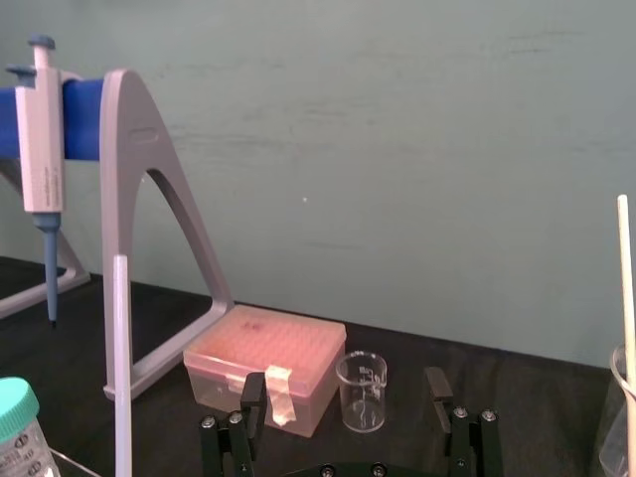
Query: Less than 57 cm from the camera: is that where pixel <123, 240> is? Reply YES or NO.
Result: YES
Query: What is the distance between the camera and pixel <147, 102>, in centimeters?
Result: around 32.7 cm
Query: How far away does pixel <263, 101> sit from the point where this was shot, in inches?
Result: around 27.0 in
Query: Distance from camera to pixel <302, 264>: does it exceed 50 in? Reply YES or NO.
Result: NO
